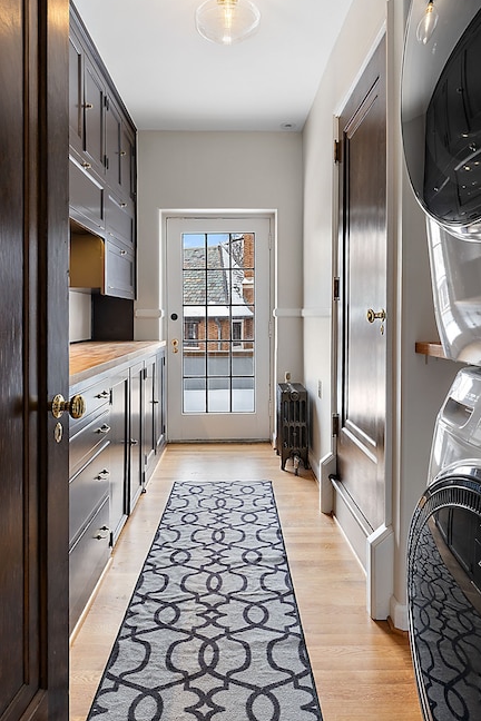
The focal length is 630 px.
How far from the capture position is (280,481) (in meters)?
3.91

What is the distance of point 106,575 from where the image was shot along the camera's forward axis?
8.17 ft

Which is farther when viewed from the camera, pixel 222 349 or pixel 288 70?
pixel 222 349

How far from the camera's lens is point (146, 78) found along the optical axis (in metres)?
3.65

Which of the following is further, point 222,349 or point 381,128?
point 222,349

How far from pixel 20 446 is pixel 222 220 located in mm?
4013

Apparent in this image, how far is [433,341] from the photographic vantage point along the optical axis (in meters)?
1.97

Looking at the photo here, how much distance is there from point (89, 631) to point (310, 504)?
1611mm

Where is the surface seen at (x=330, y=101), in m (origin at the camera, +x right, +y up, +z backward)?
(0.48, 1.40, -3.33)

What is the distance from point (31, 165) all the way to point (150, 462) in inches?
113

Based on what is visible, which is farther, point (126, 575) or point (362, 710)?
point (126, 575)

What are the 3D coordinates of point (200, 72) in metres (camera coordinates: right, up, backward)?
(-0.23, 1.66, -3.55)

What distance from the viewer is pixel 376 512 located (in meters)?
2.36

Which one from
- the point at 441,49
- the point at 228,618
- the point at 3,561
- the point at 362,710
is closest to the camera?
the point at 441,49

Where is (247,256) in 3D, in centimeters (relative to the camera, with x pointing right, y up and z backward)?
(6, 83, -500)

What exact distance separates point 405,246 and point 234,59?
196 centimetres

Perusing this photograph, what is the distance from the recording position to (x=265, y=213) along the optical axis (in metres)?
4.87

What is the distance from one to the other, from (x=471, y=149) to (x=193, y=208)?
4.16m

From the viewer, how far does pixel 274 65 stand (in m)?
3.42

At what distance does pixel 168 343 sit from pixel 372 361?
2756 mm

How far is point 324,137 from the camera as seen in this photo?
360 centimetres

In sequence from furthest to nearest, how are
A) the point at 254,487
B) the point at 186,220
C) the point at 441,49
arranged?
the point at 186,220
the point at 254,487
the point at 441,49

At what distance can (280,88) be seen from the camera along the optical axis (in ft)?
12.4
